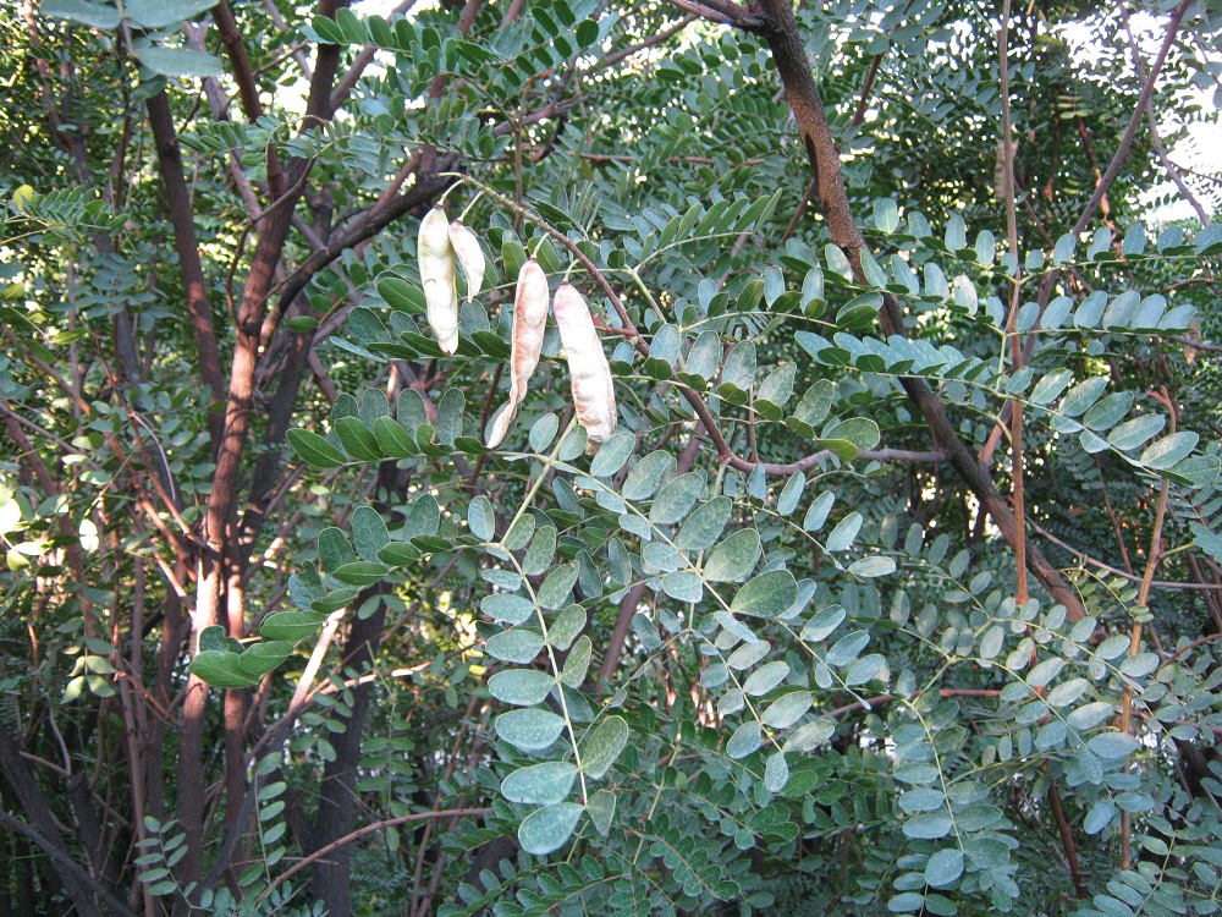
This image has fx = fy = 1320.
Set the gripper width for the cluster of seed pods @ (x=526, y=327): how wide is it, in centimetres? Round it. roughly 7 cm
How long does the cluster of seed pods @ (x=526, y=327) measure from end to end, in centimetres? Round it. Looks like 11 cm.
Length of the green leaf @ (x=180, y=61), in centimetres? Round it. Roughly 3 cm.
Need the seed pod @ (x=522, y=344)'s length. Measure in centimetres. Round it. I'd say 7 cm.
